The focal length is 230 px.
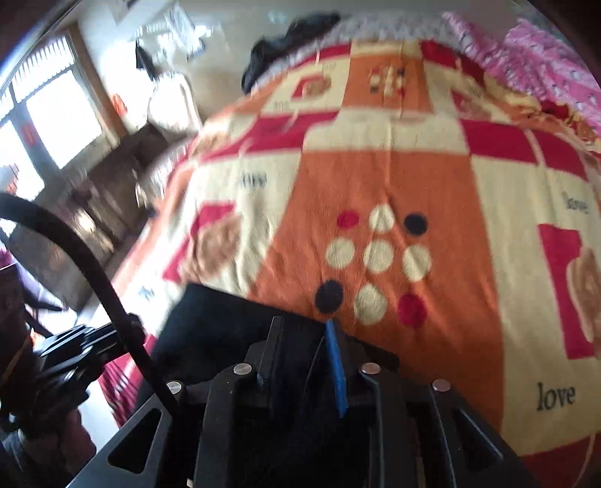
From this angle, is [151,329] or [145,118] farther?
[145,118]

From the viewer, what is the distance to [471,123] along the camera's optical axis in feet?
0.752

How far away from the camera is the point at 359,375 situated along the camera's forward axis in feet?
0.240

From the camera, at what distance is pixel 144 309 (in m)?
0.285

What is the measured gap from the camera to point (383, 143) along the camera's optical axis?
0.280 m

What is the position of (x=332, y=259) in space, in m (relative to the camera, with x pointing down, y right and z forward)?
(-0.007, 0.031, 0.238)

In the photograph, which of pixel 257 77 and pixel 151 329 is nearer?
pixel 151 329

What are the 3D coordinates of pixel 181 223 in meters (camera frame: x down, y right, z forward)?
(-0.080, -0.225, 0.385)

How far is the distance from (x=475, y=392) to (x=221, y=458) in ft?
0.578

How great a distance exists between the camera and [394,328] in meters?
0.175

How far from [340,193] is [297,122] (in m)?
0.369

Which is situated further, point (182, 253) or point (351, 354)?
point (182, 253)

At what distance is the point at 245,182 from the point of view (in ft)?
1.170

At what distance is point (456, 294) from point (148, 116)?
200.3 cm

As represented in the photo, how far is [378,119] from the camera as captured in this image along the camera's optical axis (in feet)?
0.982

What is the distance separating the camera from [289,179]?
325 mm

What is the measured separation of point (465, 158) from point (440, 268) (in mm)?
174
